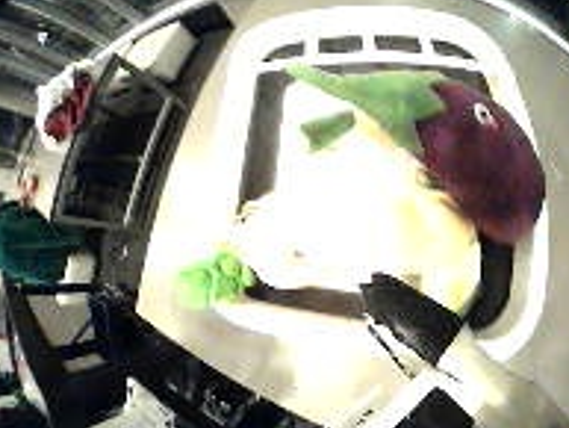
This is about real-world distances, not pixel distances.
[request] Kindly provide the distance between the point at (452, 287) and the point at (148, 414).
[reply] Close to 49.5 centimetres.
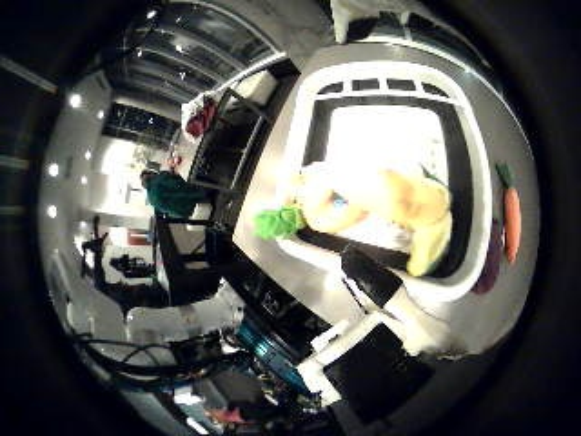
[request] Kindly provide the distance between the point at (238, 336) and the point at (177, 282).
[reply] Close to 32.4 centimetres.
